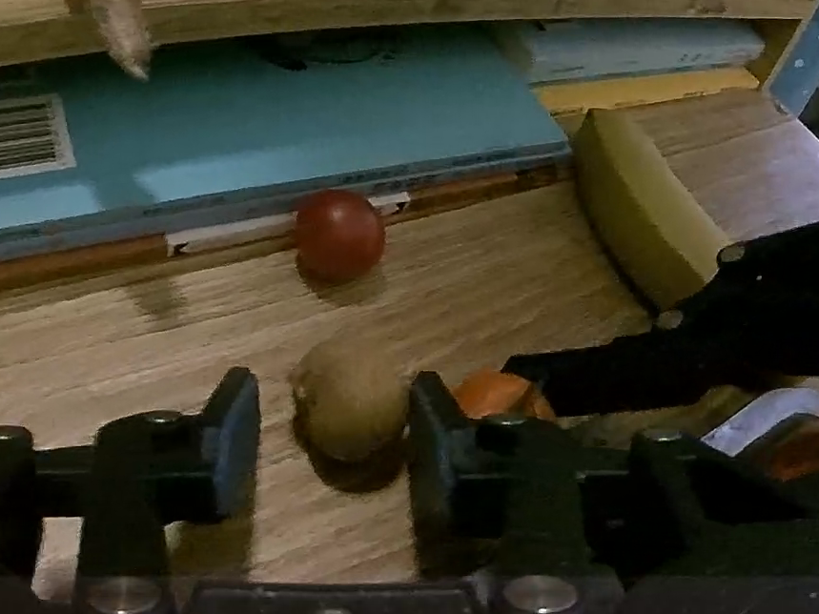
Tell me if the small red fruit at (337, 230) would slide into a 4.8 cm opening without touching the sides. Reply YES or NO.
YES.
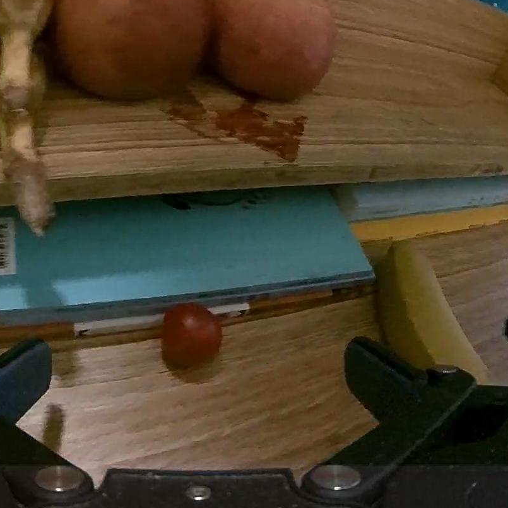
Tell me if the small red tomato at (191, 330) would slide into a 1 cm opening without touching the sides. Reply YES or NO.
NO.
